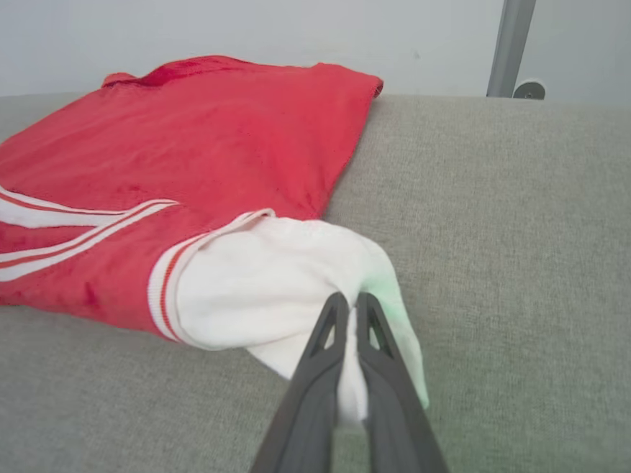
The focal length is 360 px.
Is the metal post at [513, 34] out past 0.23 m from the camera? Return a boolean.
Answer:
True
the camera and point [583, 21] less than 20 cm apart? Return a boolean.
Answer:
False
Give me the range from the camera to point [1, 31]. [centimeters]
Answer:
Around 61.0 cm.
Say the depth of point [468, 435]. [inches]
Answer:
About 5.7 in.
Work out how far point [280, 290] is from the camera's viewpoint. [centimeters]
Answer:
That's 11.9 cm.
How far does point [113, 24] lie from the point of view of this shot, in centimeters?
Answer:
55.5 cm from the camera.
